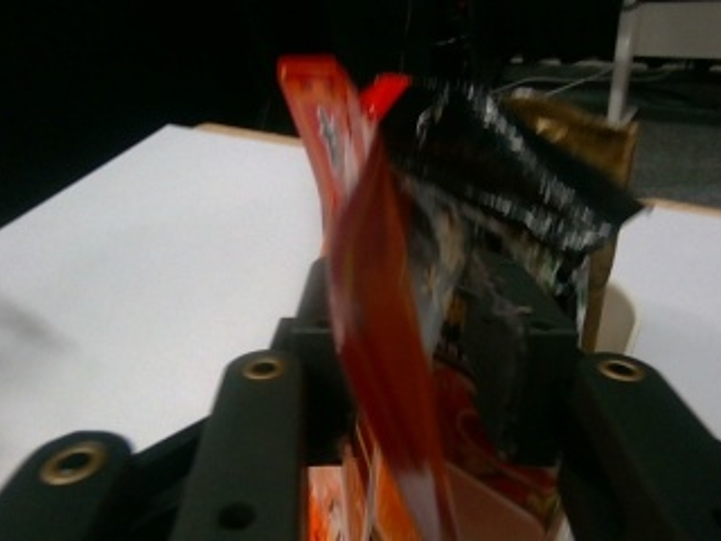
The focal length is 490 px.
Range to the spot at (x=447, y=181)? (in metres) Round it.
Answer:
It's 0.14 m away.
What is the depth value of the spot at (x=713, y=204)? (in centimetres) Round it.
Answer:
129 cm or so.
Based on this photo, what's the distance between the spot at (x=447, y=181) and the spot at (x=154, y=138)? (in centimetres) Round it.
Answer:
approx 71 cm
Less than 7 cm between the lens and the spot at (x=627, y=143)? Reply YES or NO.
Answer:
NO
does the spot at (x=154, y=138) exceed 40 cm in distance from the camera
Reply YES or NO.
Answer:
YES
